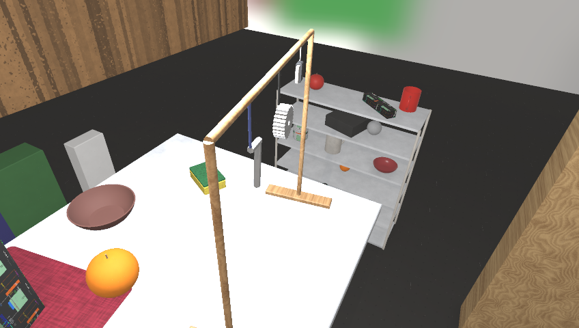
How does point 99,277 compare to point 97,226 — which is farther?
point 97,226

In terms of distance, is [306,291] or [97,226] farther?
[97,226]

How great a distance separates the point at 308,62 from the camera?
63.8 centimetres

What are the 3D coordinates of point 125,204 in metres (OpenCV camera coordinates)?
(-0.370, 0.092, 0.780)

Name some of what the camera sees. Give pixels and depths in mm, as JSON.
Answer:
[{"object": "plug", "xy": [299, 72], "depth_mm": 566}, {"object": "bowl", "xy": [101, 207], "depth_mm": 779}, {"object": "hex key", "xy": [257, 157], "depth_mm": 452}, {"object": "gear", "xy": [283, 121], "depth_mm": 491}]

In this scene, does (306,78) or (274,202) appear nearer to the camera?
(306,78)

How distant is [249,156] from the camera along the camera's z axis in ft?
8.40

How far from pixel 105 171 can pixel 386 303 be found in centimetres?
176.0

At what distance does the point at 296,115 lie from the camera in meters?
1.84

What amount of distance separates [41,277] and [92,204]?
0.599ft

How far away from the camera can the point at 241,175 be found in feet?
2.96

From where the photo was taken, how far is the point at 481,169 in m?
2.56

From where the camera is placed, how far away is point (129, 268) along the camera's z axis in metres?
0.59

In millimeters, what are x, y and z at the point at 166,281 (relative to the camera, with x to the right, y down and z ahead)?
(-227, 217, 640)

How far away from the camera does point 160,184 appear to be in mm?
858

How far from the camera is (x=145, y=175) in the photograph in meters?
0.89

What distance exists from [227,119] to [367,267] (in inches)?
64.95

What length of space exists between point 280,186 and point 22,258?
1.778 ft
